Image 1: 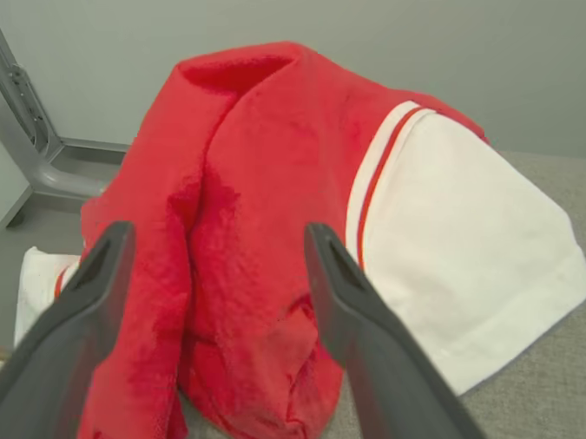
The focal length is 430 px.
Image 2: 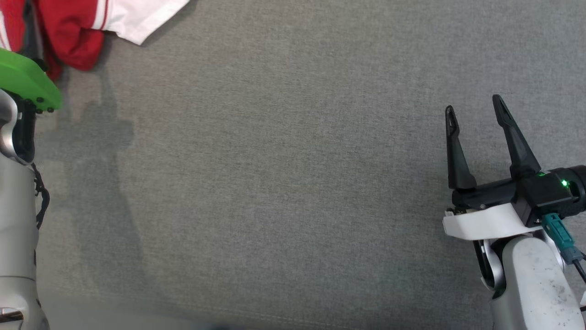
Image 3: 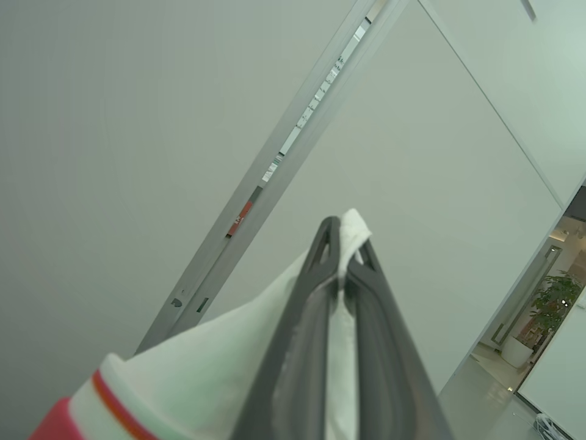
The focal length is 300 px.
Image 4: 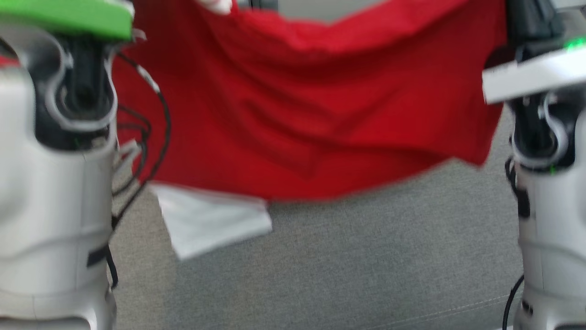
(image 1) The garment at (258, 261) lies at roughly 6.3in from the camera.
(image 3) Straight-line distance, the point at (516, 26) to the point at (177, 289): 38.8in.
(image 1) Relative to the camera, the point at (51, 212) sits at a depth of 28.2in.
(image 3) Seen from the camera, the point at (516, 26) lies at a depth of 25.1in.
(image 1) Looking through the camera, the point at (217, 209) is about 6.7in away.
